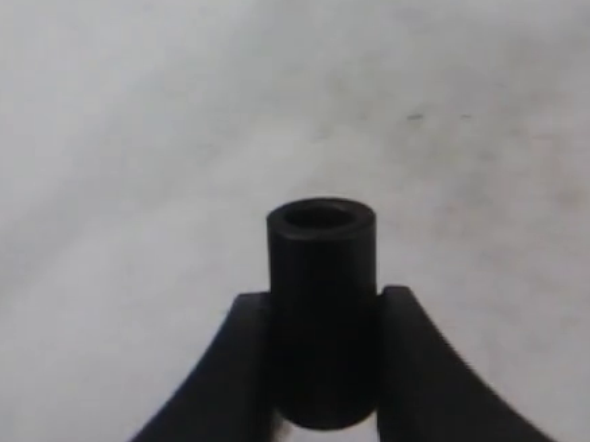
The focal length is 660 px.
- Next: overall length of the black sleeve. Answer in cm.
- 3.9 centimetres.
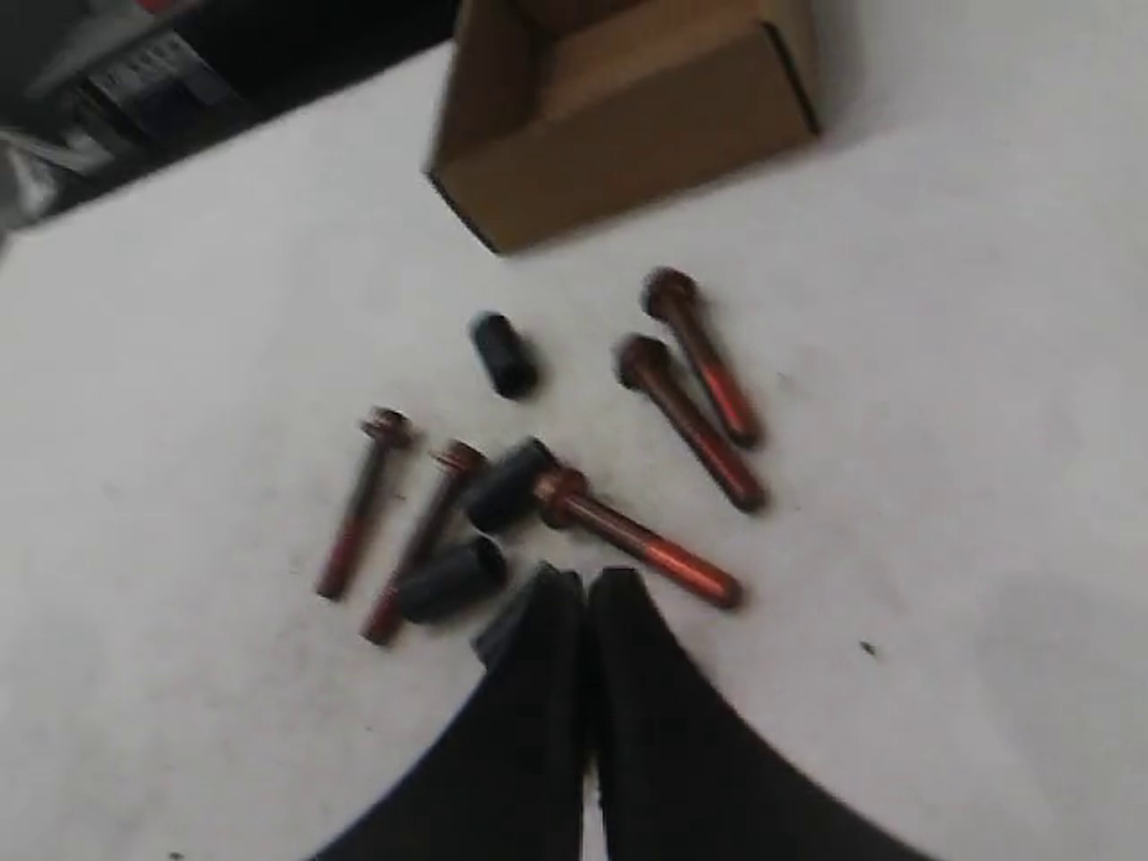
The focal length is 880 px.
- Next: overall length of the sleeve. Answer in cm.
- 3.9 centimetres.
